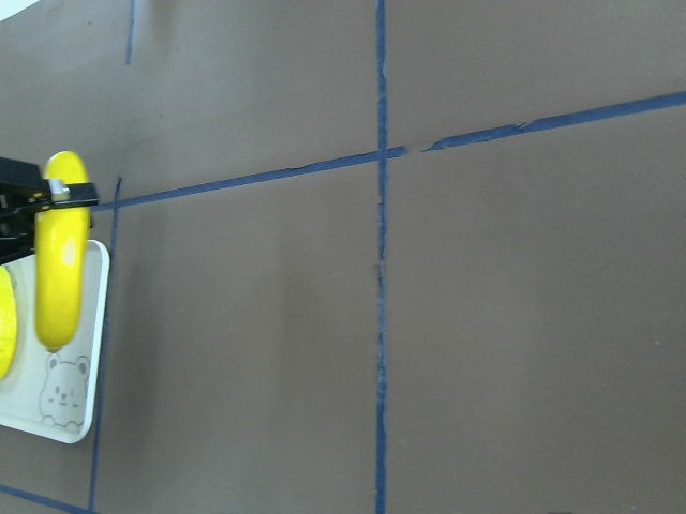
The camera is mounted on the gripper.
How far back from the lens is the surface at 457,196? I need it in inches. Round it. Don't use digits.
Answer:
Seventeen inches
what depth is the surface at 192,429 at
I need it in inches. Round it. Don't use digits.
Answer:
Twenty inches
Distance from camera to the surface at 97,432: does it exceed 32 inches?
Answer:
No
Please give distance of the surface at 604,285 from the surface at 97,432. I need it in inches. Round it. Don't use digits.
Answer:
Twenty-two inches
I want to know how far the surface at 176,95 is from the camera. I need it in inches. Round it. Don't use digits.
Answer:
Twenty-four inches
